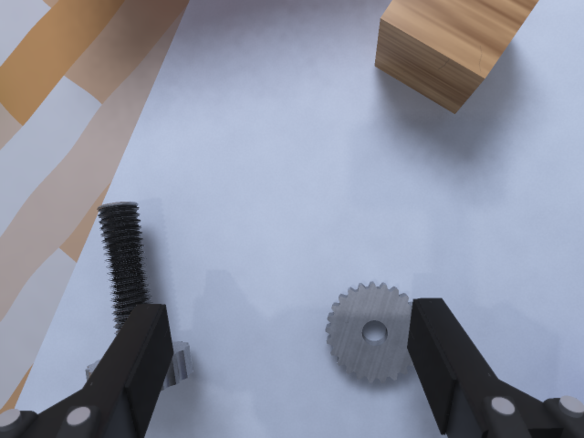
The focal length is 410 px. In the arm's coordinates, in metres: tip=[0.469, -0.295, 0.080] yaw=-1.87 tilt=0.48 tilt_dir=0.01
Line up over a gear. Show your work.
Gear: pixel (357, 345)
Where the gripper would land: (304, 306)
Offset right in the picture ≈ 0.022 m
Offset up in the picture ≈ -0.013 m
Picture right, in the arm's axes = (cos(yaw), sin(yaw)) = (cos(-1.87), sin(-1.87)) = (-0.295, -0.956)
Picture up, in the arm's axes = (-sin(yaw), cos(yaw)) = (0.956, -0.295)
Move = offset right × picture right + offset up × picture up = 0.022 × (-0.295, -0.956) + (-0.013) × (0.956, -0.295) = (-0.019, -0.017) m
Goal = tip + move = (0.469, -0.295) + (-0.019, -0.017) = (0.450, -0.312) m
Distance to move = √((-0.019)² + (-0.017)²) = 0.025 m
Lined up before the move (within 0.02 m)? 0.025 ≥ 0.02, so no
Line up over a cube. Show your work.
Cube: pixel (446, 44)
Where the gripper would land: (304, 306)
Offset right in the picture ≈ 0.052 m
Offset up in the picture ≈ 0.089 m
Picture right, in the arm's axes = (cos(yaw), sin(yaw)) = (cos(-1.87), sin(-1.87)) = (-0.295, -0.956)
Picture up, in the arm's axes = (-sin(yaw), cos(yaw)) = (0.956, -0.295)
Move = offset right × picture right + offset up × picture up = 0.052 × (-0.295, -0.956) + 0.089 × (0.956, -0.295) = (0.070, -0.076) m
Goal = tip + move = (0.469, -0.295) + (0.070, -0.076) = (0.539, -0.371) m
Distance to move = √(0.070² + (-0.076)²) = 0.103 m
Lined up before the move (within 0.02 m)? 0.103 ≥ 0.02, so no
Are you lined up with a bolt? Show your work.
Bolt: pixel (130, 278)
Where the gripper would land: (304, 306)
Offset right in the picture ≈ -0.064 m
Offset up in the picture ≈ 0.015 m
Picture right, in the arm's axes = (cos(yaw), sin(yaw)) = (cos(-1.87), sin(-1.87)) = (-0.295, -0.956)
Picture up, in the arm's axes = (-sin(yaw), cos(yaw)) = (0.956, -0.295)
Move = offset right × picture right + offset up × picture up = -0.064 × (-0.295, -0.956) + 0.015 × (0.956, -0.295) = (0.033, 0.057) m
Goal = tip + move = (0.469, -0.295) + (0.033, 0.057) = (0.502, -0.238) m
Distance to move = √(0.033² + 0.057²) = 0.066 m
Lined up (within 0.02 m)? 0.066 ≥ 0.02, so no
